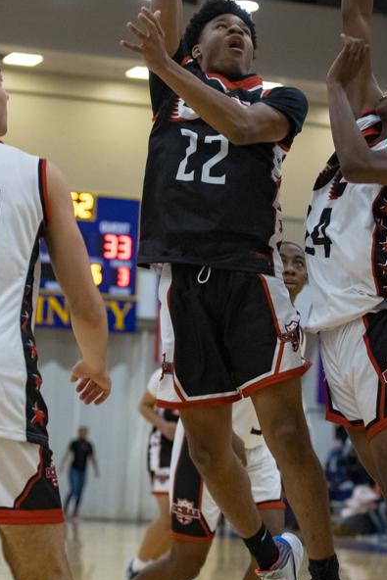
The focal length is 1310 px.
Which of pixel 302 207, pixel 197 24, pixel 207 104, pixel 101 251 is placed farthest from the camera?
pixel 302 207

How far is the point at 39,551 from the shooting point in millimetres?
3510

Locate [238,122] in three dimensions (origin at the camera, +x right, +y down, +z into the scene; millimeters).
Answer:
(157, -582, 4551)

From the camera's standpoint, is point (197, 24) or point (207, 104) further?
point (197, 24)

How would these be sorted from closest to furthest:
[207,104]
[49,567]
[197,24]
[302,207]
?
[49,567] < [207,104] < [197,24] < [302,207]

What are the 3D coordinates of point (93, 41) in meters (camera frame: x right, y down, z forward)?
(-1.77, -4.40, 23.07)

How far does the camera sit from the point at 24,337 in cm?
366

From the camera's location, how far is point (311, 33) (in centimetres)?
2400

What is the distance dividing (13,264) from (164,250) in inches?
46.6

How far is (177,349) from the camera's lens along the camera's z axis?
4.82 m

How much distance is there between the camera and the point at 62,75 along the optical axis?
25776 millimetres

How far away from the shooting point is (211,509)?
6.48 metres

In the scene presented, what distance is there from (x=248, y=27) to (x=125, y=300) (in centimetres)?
1923

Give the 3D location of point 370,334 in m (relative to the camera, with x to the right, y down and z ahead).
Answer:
(0.64, 0.16, 4.73)

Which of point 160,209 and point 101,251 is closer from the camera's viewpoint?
point 160,209

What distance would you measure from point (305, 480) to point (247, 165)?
1156 mm

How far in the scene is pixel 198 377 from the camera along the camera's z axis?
477 centimetres

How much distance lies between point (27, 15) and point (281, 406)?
18.9 m

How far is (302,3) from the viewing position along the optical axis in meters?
24.4

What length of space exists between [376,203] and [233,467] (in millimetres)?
1113

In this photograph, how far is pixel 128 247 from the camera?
2306cm

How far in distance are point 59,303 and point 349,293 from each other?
19446 millimetres

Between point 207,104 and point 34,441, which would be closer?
point 34,441
